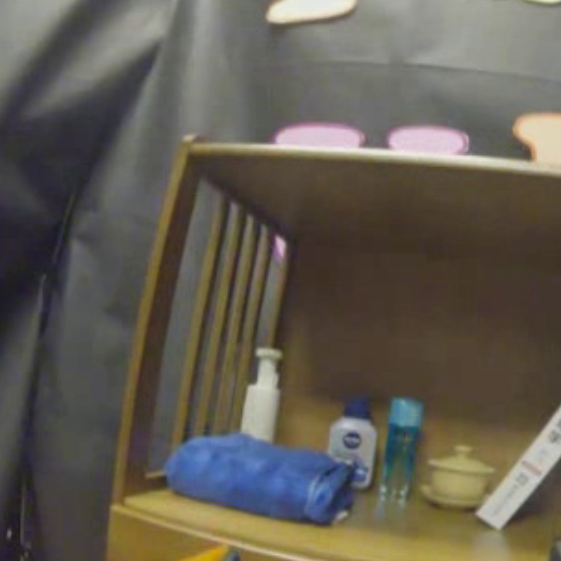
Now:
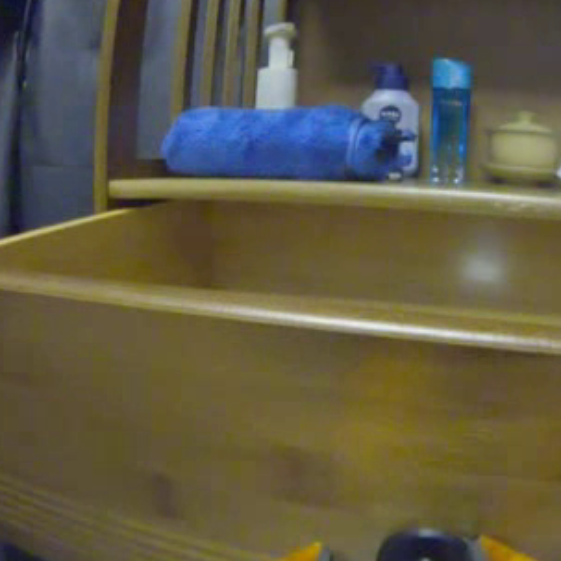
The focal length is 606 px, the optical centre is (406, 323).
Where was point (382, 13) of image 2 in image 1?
[359, 330]
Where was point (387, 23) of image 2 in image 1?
[363, 339]
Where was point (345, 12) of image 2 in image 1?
[328, 325]
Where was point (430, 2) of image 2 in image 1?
[401, 324]
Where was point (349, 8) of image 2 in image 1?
[332, 322]
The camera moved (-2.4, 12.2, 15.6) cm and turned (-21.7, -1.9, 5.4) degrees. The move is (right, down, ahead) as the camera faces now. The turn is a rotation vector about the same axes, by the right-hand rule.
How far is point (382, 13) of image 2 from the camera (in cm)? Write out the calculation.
Same point in image 1: (359, 330)
Lens distortion: too large to triangulate
Depth by eye ≈ 60.2 cm
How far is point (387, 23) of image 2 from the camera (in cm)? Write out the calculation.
Same point in image 1: (363, 339)
Lens distortion: too large to triangulate
Depth by eye ≈ 60.5 cm
